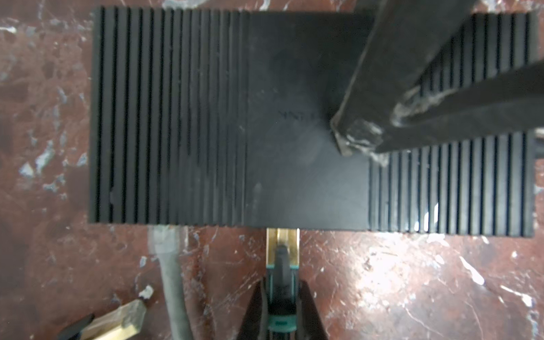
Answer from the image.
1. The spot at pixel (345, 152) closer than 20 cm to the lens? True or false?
True
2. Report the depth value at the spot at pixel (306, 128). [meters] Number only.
0.071
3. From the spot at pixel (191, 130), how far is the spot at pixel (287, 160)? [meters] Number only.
0.032
